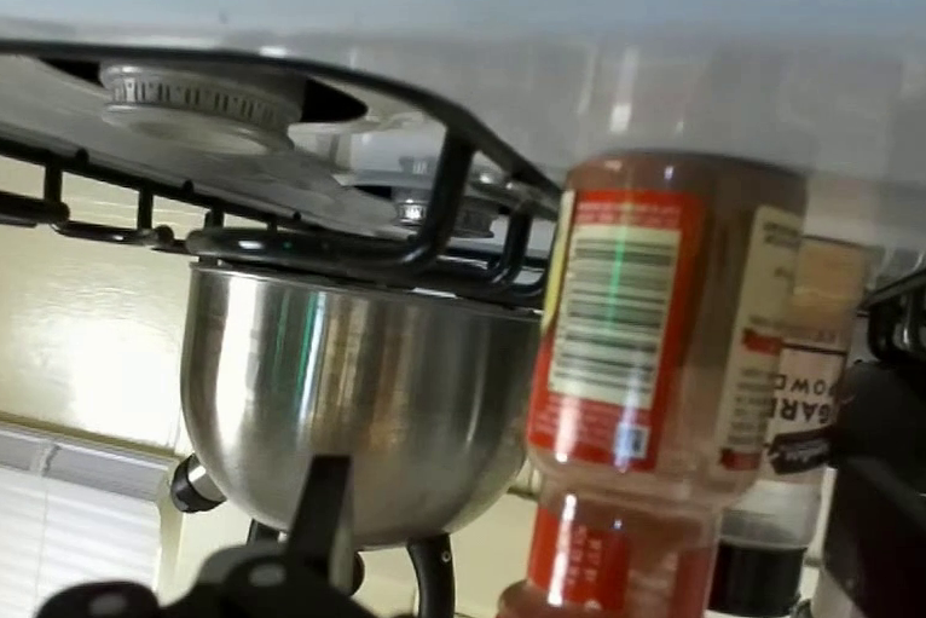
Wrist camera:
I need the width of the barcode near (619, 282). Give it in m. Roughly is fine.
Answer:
Best guess: 0.02 metres.
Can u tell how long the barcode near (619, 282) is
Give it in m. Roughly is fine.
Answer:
I'd put the barcode near (619, 282) at 0.03 metres.
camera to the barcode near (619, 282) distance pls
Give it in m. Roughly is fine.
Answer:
That's 0.16 metres.
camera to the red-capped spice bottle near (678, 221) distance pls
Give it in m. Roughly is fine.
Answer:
I'd say 0.15 metres.
